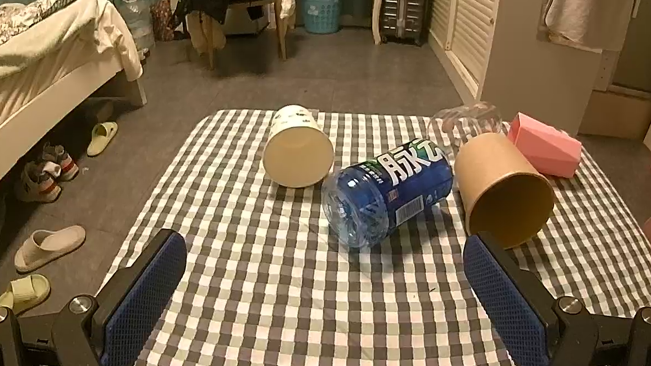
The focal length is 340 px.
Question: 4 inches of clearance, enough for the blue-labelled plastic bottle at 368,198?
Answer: yes

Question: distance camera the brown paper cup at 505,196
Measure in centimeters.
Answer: Roughly 31.0 centimeters.

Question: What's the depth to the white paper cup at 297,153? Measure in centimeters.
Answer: Approximately 33.5 centimeters.

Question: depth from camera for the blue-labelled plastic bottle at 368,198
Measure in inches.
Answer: 10.1 inches, roughly.

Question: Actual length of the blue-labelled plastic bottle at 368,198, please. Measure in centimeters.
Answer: It measures roughly 11.9 centimeters.

